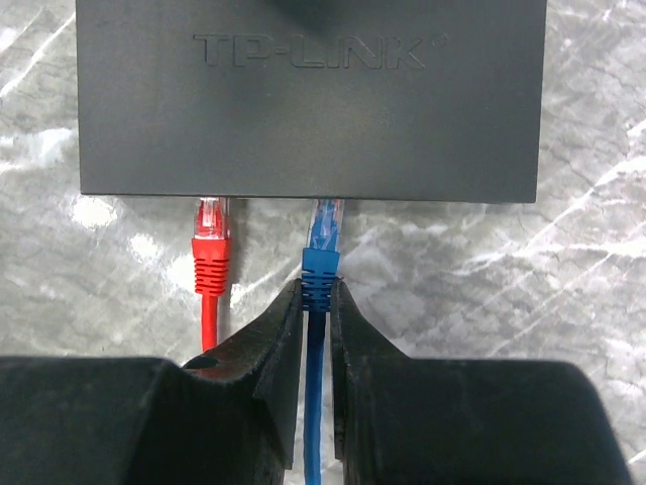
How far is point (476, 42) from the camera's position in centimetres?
12.7

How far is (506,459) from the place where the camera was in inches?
1.13

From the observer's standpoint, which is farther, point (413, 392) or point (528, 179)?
point (528, 179)

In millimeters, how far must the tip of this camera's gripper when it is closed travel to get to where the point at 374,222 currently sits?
37

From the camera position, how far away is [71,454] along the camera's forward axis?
0.096ft

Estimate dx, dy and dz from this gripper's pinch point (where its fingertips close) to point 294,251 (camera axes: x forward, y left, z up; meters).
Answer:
(0.014, 0.010, 0.014)

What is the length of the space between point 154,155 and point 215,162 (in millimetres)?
20

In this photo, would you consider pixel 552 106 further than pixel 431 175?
Yes

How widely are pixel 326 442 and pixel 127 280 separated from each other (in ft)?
0.357

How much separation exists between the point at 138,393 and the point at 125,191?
0.115m

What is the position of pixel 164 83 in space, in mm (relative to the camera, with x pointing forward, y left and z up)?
(129, 55, 51)

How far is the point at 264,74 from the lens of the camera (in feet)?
0.425

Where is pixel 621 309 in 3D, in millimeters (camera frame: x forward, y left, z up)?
(164, -122, -29)

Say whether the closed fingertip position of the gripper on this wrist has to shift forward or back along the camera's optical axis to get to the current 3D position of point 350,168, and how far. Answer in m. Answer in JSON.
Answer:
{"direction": "back", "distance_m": 0.019}

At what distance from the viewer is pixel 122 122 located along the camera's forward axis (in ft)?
0.426

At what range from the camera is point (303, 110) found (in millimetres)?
130

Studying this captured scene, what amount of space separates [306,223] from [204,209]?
4.0 centimetres

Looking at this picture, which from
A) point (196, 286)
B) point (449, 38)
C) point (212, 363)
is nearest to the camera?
point (212, 363)

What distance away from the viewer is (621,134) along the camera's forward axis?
0.159m

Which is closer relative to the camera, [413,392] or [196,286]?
[413,392]

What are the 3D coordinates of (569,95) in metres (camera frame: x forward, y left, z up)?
(0.158, -0.096, 0.058)

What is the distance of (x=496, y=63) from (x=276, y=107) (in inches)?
2.87

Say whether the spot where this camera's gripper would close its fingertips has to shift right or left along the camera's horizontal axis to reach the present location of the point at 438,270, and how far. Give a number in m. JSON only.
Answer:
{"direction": "right", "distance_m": 0.050}

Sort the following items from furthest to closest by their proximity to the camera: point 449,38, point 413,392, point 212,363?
point 449,38, point 212,363, point 413,392

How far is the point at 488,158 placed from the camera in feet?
0.429

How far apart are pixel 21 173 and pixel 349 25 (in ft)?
0.472

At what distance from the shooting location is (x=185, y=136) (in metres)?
0.130
